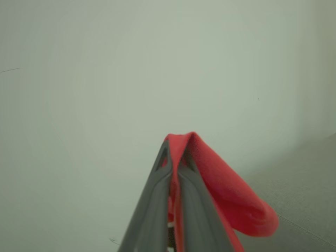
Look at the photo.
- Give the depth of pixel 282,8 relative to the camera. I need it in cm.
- Looks like 85.1 cm.
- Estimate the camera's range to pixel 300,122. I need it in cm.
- Pixel 300,122 sits about 106.1 cm away.
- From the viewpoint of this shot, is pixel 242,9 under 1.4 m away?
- yes
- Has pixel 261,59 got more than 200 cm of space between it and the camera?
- no
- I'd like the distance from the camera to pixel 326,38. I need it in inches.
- It's about 39.1 in away.
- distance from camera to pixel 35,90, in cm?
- Looks like 53.5 cm.
